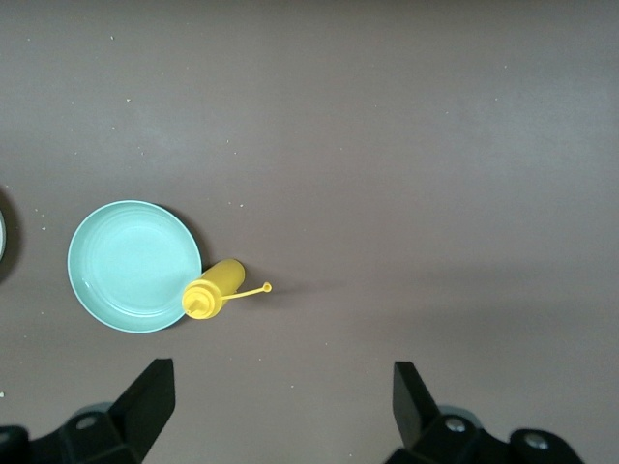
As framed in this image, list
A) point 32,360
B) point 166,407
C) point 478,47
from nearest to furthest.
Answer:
point 166,407, point 478,47, point 32,360

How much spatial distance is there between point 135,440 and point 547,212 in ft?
1.969

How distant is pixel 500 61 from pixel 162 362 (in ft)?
1.908

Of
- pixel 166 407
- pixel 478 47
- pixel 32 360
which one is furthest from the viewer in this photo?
pixel 32 360

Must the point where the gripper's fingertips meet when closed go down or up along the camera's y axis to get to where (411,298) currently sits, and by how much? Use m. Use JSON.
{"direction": "down", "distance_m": 0.038}

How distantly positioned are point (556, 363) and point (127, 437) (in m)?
0.653

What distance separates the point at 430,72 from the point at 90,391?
716 mm

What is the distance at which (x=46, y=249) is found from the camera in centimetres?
56.9

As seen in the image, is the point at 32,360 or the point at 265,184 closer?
the point at 265,184

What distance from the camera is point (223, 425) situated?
1.969ft

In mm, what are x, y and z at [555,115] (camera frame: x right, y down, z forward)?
(350, -170, 533)

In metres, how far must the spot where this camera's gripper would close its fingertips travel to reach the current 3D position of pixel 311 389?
0.464

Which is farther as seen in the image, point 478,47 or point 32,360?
point 32,360

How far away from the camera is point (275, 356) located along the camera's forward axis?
0.583 m

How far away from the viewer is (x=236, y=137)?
1.782 ft

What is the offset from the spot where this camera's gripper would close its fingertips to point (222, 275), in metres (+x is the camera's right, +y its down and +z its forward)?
(-0.101, -0.007, 0.304)

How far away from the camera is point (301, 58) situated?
1.735ft

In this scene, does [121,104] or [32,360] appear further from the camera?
[32,360]

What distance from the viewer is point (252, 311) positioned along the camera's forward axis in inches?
22.61

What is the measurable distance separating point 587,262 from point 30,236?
84.6 centimetres

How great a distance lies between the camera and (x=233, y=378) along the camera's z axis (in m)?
0.589

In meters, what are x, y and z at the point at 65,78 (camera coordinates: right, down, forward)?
(-0.358, -0.225, 0.537)

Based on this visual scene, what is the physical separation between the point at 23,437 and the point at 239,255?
1.489 feet

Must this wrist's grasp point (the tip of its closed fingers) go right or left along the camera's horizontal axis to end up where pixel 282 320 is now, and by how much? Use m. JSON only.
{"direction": "left", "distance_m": 0.034}

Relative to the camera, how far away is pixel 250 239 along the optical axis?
56.0 cm

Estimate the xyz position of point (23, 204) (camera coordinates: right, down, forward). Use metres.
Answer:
(-0.437, -0.044, 0.561)

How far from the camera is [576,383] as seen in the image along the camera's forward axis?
0.580 m
